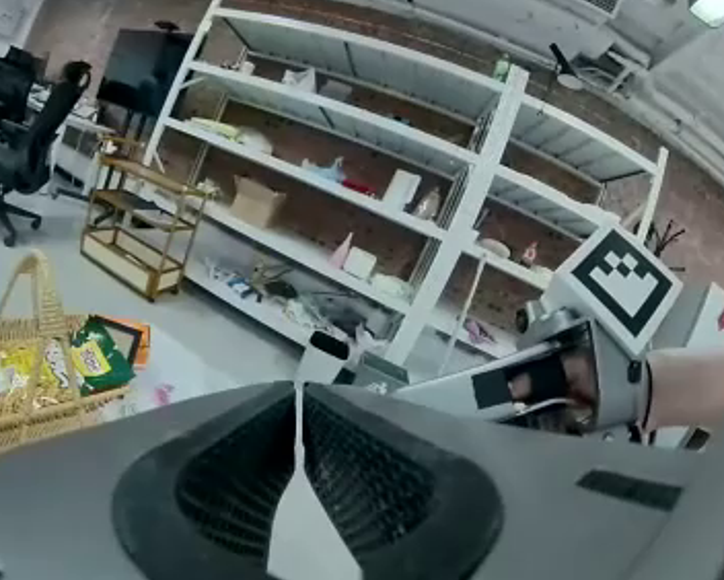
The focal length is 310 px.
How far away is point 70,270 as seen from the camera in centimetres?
126.7

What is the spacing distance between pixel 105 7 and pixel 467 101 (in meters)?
4.241

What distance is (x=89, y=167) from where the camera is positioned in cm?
219.7

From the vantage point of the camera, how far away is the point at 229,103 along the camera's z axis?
2.057m

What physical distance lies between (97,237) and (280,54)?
6.225 feet

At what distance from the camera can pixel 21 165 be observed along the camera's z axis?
36.99 inches

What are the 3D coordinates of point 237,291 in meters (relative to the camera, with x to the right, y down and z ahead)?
(-0.734, 0.022, 1.761)

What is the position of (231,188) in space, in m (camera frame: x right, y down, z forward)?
(-1.013, -0.786, 2.191)

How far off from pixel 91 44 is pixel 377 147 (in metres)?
3.661

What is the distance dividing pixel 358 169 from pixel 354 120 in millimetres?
596

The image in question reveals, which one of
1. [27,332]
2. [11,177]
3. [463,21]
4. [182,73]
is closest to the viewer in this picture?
[27,332]

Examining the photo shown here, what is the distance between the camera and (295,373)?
5.482 ft

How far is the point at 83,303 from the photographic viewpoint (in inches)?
45.34

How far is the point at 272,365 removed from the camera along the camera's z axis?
1.632m

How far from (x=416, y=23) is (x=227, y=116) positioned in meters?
1.690

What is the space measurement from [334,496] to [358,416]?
1.27 inches

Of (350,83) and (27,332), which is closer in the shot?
(27,332)

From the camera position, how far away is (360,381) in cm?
156.1

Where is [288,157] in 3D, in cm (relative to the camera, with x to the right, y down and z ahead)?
(-52.6, -98.7, 212.5)

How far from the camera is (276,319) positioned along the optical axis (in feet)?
5.731

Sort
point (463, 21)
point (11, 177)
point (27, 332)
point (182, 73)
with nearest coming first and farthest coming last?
point (27, 332) < point (11, 177) < point (182, 73) < point (463, 21)

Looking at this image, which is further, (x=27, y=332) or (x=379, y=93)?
(x=379, y=93)

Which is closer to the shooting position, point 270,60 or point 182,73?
point 182,73
